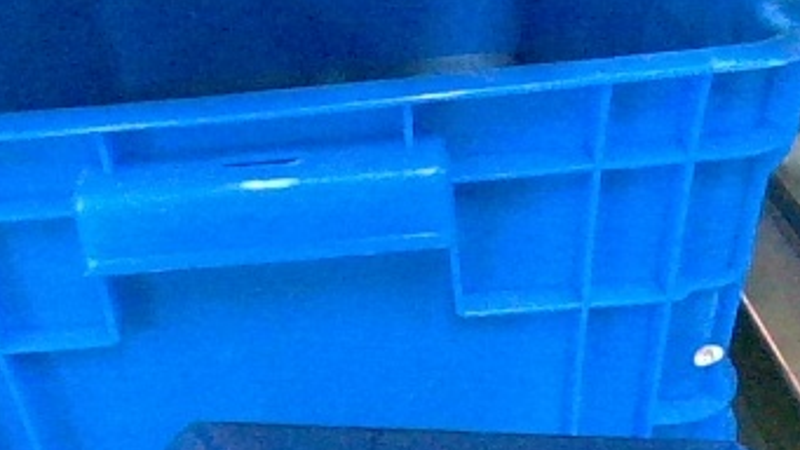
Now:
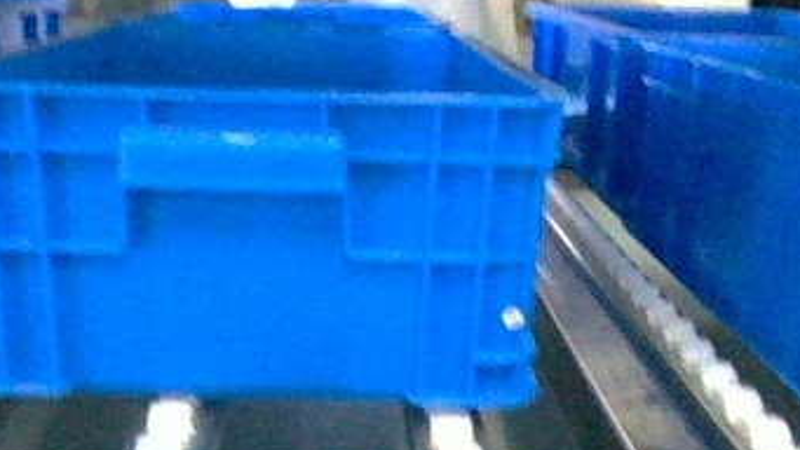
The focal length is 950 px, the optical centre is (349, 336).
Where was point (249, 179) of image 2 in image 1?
[295, 241]
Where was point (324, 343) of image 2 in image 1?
[430, 416]
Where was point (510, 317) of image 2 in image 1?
[706, 356]
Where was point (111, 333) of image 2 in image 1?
[122, 436]
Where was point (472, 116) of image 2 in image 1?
[662, 90]
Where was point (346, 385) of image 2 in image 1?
out of view
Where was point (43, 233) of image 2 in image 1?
out of view
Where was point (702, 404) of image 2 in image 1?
out of view
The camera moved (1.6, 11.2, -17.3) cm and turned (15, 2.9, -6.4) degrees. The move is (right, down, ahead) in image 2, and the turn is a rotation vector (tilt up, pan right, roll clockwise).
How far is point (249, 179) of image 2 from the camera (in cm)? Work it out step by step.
In image 1: (295, 241)
Lens distortion: small
With the camera's turn undone = (295, 241) rotated by (-15, -2.9, 6.4) degrees = (243, 483)
Shift in y = 483 − 179 = 304 px
Pixels from centre = 483 − 336 = 147 px
Depth = (focal length × move down − pixels from centre × move ahead) ÷ shift = (950 × 11.2 − 147 × (-17.3)) ÷ 304 = (10640 − (-2543.1)) ÷ 304 = 13183.1 ÷ 304 = 43.4 cm
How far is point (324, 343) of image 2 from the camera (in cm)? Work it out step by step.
In image 1: (430, 416)
Lens distortion: small
With the camera's turn undone = (430, 416) rotated by (-15, -2.9, 6.4) degrees = (361, 684)
Shift in y = 684 − 343 = 341 px
Pixels from centre = 684 − 336 = 348 px
Depth = (focal length × move down − pixels from centre × move ahead) ÷ shift = (950 × 11.2 − 348 × (-17.3)) ÷ 341 = (10640 − (-6020.4)) ÷ 341 = 16660.4 ÷ 341 = 48.9 cm
